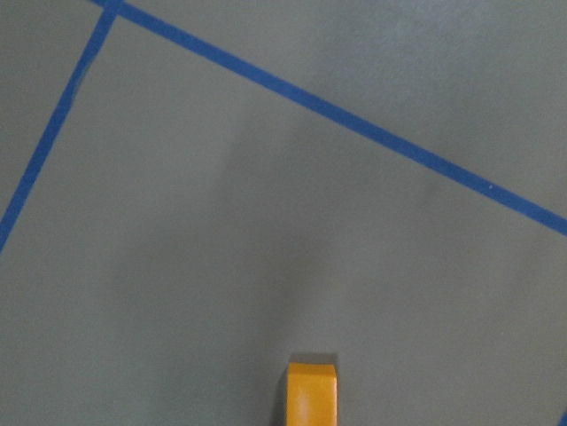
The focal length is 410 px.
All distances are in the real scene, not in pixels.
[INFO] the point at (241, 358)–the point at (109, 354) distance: 0.092 metres
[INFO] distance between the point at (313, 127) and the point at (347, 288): 0.111 metres
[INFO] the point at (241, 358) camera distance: 0.281 metres
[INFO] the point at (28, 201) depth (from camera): 0.281 metres
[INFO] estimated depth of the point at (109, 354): 0.283 metres
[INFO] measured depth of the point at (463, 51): 0.271 metres
